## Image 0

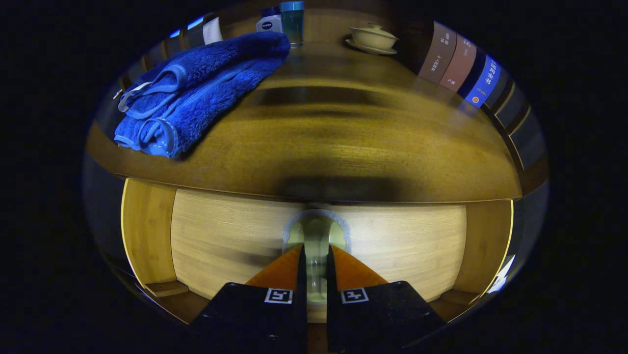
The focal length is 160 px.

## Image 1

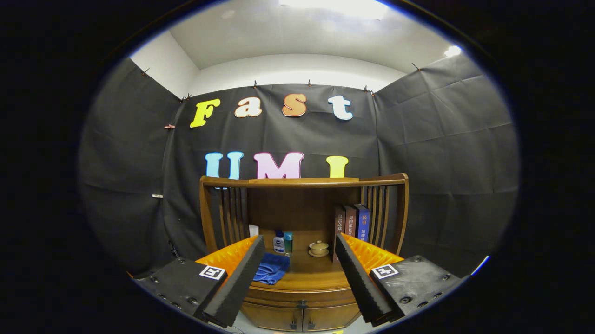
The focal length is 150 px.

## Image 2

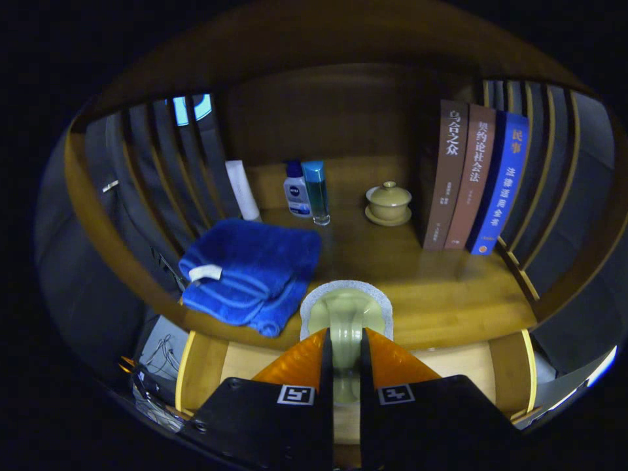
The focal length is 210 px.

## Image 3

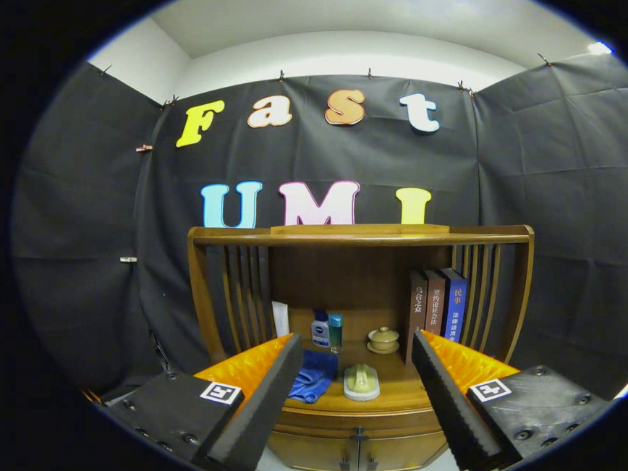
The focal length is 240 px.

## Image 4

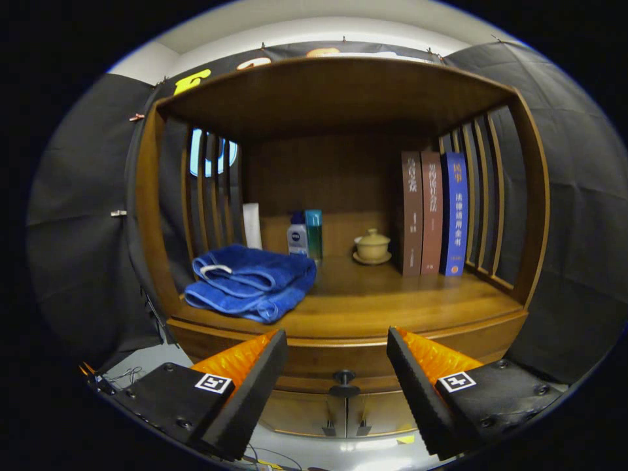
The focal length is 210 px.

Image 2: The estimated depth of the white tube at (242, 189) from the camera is 39.6 cm.
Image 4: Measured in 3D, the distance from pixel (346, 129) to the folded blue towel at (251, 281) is 43.6 cm.
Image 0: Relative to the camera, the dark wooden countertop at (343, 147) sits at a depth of 8.0 cm.
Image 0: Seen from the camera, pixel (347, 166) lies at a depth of 7.6 cm.
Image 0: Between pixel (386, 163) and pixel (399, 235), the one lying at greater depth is pixel (399, 235).
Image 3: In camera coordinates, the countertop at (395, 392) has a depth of 37.3 cm.
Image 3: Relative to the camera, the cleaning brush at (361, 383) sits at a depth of 37.6 cm.
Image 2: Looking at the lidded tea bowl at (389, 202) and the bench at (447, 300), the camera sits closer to the bench.
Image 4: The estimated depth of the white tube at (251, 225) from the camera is 49.7 cm.
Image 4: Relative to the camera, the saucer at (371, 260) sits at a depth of 45.5 cm.
